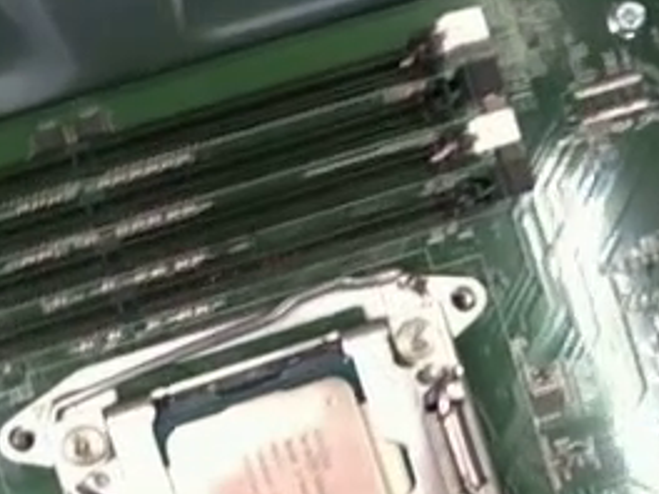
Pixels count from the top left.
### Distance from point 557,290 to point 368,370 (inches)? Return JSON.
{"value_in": 1.8}

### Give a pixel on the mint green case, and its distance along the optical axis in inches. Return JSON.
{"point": null, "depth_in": null}

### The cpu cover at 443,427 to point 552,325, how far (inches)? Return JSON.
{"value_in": 1.3}

